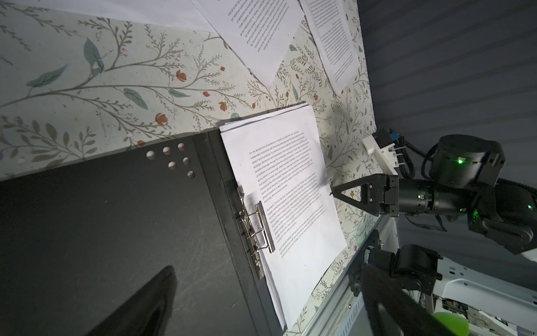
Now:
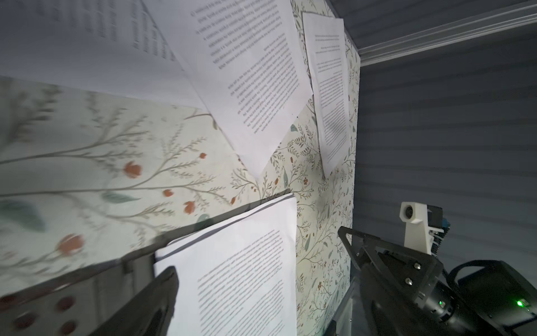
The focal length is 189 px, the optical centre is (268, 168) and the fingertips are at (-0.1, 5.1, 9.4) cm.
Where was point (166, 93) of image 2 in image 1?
[187, 21]
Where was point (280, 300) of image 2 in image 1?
[317, 189]
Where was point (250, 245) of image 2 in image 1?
[281, 139]
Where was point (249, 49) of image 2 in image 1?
out of view
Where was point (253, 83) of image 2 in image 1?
[246, 9]
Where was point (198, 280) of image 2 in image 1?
[250, 153]
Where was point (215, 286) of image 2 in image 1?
[262, 162]
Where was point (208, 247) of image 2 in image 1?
[251, 132]
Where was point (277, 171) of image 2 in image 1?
[285, 86]
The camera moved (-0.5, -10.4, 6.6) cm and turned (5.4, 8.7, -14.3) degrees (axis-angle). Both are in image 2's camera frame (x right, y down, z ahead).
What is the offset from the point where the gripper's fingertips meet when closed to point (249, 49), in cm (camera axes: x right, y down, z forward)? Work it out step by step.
Match in image 1: out of view, so can't triangulate
Depth by eye ≈ 22.2 cm
Right of the camera ≈ -2.3 cm
Down from the camera ≈ -13.1 cm
From the fingertips = (right, down, depth) - fingertips = (-2.3, -13.1, 22.2) - (-0.1, 5.1, 9.4) = (-2.2, -18.2, 12.8) cm
Between the fingers? no
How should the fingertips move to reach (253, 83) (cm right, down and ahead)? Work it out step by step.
Match in image 1: (246, 9)
Lens distortion: small, but non-square pixels can throw off triangulation
Depth by eye ≈ 23.1 cm
Right of the camera ≈ -1.9 cm
Down from the camera ≈ -9.7 cm
From the fingertips = (right, down, depth) - fingertips = (-1.9, -9.7, 23.1) - (-0.1, 5.1, 9.4) = (-1.8, -14.8, 13.7) cm
Between the fingers? no
